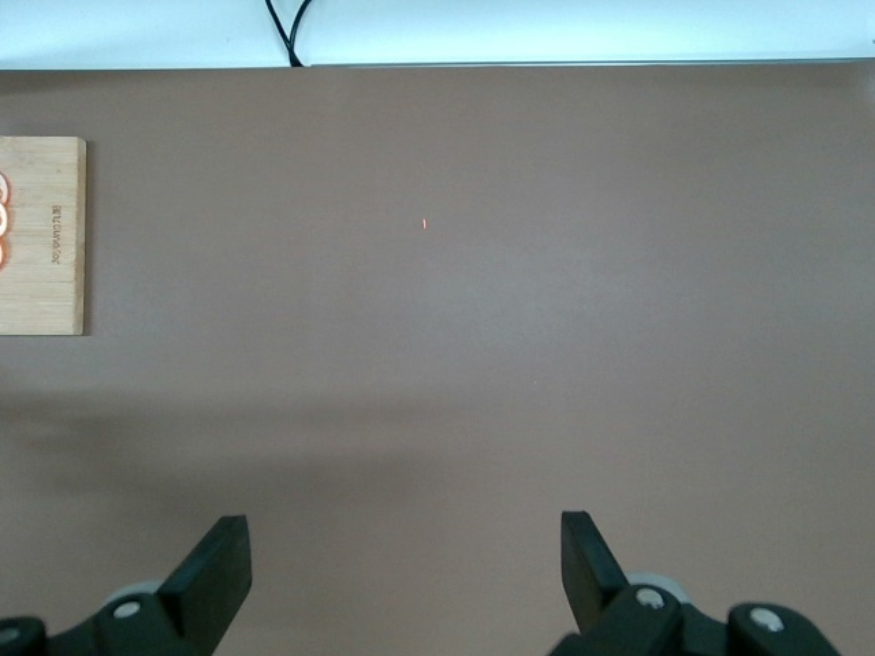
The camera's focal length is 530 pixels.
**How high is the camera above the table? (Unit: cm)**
62.9

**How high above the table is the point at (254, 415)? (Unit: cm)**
0.0

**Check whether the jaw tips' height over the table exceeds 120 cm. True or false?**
false

